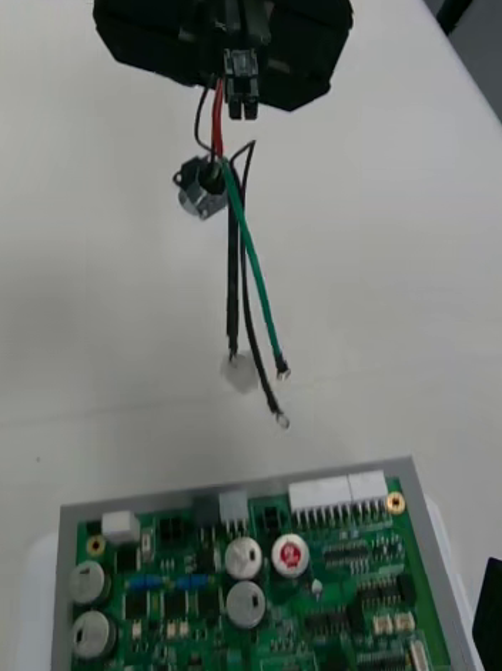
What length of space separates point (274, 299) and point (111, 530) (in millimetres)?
321

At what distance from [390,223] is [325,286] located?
0.361 ft

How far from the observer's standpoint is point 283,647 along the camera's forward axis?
0.863 ft

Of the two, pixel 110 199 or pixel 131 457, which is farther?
pixel 110 199

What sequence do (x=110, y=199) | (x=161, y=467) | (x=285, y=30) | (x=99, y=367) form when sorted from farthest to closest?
(x=110, y=199) → (x=99, y=367) → (x=161, y=467) → (x=285, y=30)

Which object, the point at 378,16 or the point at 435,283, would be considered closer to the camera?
the point at 435,283

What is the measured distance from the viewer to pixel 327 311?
54.5cm

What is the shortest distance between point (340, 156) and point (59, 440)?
0.446 meters

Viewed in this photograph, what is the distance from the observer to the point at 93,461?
480 mm

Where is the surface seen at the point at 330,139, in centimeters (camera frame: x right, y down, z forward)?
(9.8, -24.3, 68.3)

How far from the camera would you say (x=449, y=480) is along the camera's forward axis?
1.475 feet

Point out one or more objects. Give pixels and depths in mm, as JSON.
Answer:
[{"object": "board", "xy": [260, 627], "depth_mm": 268}, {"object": "plug", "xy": [241, 87], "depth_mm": 235}]

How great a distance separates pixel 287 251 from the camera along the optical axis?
589 millimetres

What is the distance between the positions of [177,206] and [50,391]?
256 mm

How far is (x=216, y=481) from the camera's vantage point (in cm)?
46.3

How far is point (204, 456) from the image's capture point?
0.476 metres

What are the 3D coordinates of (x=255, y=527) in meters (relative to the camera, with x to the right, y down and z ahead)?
(0.002, 0.097, 0.291)

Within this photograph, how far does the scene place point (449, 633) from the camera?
26.2cm
